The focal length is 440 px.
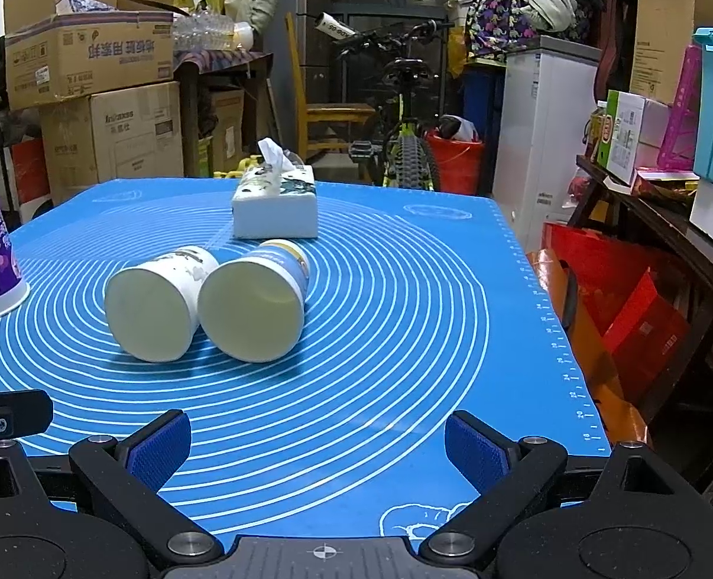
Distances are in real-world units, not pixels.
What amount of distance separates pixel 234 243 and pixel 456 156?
1850mm

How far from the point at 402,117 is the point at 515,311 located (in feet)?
3.114

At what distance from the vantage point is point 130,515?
0.189 ft

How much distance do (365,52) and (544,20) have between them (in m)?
0.831

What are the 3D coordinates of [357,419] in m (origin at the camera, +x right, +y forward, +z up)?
(0.001, 0.241, -0.073)

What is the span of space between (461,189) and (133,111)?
156.4 centimetres

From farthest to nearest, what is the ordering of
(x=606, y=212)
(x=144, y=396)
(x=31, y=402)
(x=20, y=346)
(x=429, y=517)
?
(x=606, y=212), (x=20, y=346), (x=144, y=396), (x=429, y=517), (x=31, y=402)

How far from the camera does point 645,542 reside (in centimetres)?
4.8

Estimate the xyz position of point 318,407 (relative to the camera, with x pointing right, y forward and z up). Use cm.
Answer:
(-2.1, 24.7, -6.8)

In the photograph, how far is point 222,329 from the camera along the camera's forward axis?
270mm

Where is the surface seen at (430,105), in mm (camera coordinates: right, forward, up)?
(484, 2627, 1175)

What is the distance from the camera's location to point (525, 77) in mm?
1398

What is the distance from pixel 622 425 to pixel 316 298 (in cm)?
54.0

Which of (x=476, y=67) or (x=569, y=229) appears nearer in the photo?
(x=569, y=229)

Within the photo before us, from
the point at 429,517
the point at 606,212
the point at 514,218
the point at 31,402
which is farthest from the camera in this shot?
the point at 514,218

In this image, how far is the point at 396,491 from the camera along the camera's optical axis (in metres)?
0.197

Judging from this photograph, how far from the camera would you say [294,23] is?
1.788 meters

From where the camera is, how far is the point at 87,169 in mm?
991

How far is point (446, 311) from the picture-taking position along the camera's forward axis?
0.351 metres

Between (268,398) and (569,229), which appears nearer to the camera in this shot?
(268,398)

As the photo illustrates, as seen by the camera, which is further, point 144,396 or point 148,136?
point 148,136

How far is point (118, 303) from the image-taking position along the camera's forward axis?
0.840 feet

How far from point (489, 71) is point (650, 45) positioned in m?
1.218
